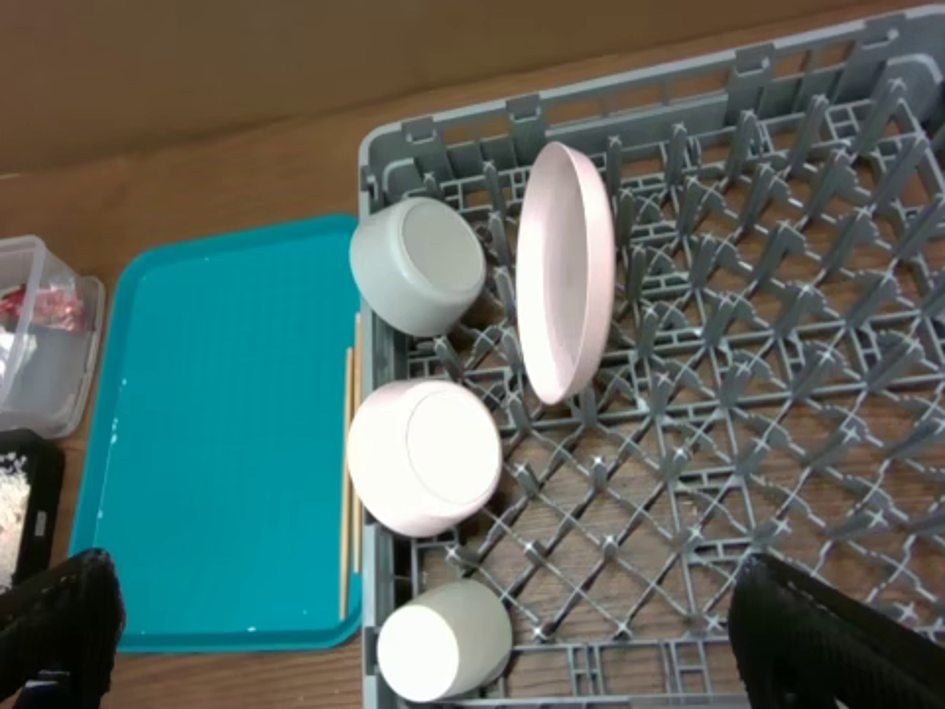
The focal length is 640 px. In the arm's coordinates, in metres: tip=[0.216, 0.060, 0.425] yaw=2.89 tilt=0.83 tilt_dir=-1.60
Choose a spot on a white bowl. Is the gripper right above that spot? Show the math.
White bowl: at (422, 442)
Spot straight below the gripper: (558, 602)
Gap right in the picture ≈ -0.080 m
Gap up in the picture ≈ 0.101 m
Picture right, in the arm's axes = (cos(yaw), sin(yaw)) = (cos(2.89), sin(2.89)) = (-0.969, 0.249)
Picture up, in the arm's axes = (-sin(yaw), cos(yaw)) = (-0.249, -0.969)
Move = gap right × picture right + gap up × picture up = -0.080 × (-0.969, 0.249) + 0.101 × (-0.249, -0.969) = (0.052, -0.118) m
Target = tip + move = (0.216, 0.060) + (0.052, -0.118) = (0.268, -0.058) m
Distance to move = √(0.052² + (-0.118)²) = 0.129 m
Lined up (within 0.02 m)? 0.129 ≥ 0.02, so no
